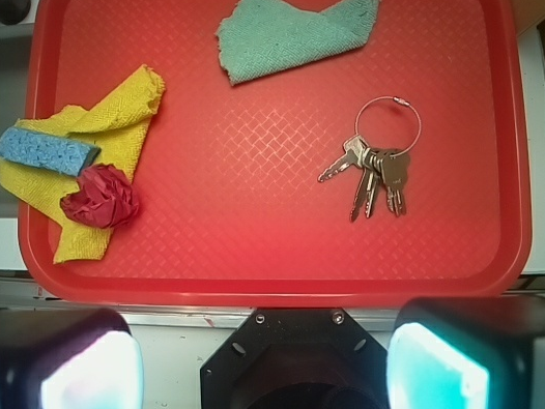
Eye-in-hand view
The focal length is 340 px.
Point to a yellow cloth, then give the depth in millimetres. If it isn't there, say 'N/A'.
[121, 118], 254 mm
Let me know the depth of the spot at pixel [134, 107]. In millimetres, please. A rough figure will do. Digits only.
254
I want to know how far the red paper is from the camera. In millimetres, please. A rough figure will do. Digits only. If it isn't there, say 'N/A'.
232
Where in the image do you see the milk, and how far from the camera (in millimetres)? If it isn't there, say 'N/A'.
N/A
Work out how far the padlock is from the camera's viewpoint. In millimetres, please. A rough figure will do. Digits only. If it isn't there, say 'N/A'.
N/A
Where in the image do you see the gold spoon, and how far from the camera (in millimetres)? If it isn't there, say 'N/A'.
N/A
